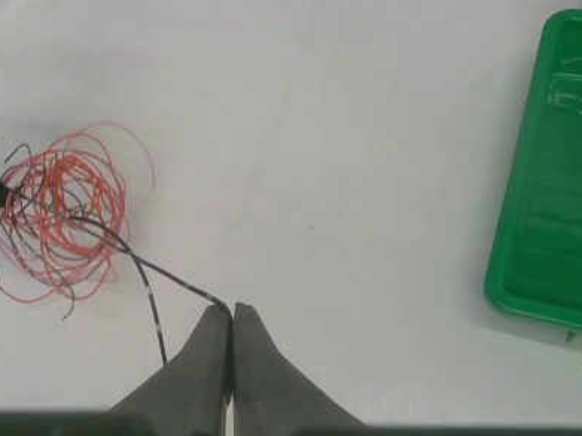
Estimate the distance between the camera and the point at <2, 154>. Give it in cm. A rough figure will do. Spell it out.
Sixty-two centimetres

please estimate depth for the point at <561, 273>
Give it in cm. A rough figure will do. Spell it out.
Forty-six centimetres

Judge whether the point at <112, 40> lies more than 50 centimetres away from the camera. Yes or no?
Yes

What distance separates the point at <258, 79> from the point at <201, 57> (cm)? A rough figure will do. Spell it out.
Seven centimetres

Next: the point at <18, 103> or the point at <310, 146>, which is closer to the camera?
The point at <310, 146>

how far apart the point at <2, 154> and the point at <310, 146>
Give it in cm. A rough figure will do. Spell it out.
Thirty-four centimetres

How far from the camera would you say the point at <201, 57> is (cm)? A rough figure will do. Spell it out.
Sixty-three centimetres

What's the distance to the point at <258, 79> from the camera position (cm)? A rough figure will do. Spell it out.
Sixty centimetres

